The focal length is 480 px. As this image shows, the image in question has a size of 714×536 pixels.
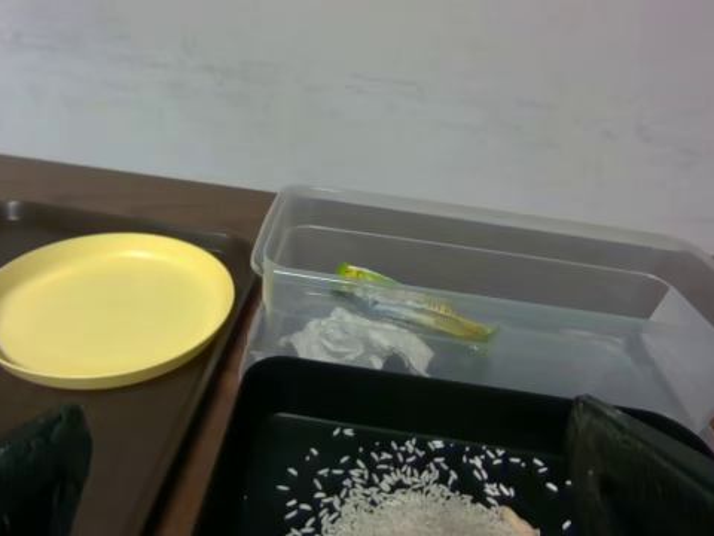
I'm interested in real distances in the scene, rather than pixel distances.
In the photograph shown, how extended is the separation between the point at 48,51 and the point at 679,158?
0.732 meters

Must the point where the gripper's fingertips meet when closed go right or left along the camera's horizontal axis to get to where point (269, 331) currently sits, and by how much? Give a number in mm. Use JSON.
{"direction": "left", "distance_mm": 53}

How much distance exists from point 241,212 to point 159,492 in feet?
1.166

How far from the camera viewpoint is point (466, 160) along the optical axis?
1.895 feet

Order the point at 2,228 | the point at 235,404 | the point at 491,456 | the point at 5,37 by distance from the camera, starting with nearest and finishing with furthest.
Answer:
1. the point at 235,404
2. the point at 491,456
3. the point at 2,228
4. the point at 5,37

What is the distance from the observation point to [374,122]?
0.559 meters

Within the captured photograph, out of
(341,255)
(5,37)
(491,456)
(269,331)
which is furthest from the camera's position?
(5,37)

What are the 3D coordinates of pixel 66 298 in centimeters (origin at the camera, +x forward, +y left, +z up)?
(36.4, 23.1, -2.4)

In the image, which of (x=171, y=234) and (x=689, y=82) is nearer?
(x=171, y=234)

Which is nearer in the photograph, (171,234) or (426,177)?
(171,234)

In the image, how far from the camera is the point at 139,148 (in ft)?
1.909

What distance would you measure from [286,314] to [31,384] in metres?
0.170

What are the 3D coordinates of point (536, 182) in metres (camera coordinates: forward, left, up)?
(0.589, -0.211, 0.101)

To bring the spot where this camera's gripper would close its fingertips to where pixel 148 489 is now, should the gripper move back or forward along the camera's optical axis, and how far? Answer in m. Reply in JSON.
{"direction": "forward", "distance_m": 0.155}

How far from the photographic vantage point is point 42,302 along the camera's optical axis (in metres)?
0.354

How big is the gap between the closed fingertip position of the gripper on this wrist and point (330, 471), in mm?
203

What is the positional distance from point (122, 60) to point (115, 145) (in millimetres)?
104

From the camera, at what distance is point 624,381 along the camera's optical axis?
349mm

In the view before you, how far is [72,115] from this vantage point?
0.563 metres

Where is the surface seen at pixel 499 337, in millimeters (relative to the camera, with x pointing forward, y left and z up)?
(323, -92, -45)

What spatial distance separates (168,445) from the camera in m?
0.273

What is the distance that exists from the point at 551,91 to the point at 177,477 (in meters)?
0.516

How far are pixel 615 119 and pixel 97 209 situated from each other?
574mm

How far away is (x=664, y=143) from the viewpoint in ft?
1.845

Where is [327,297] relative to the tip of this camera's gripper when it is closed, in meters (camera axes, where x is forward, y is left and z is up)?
(0.216, 0.011, 0.016)

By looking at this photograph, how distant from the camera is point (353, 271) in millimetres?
371

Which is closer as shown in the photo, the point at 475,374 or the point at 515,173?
the point at 475,374
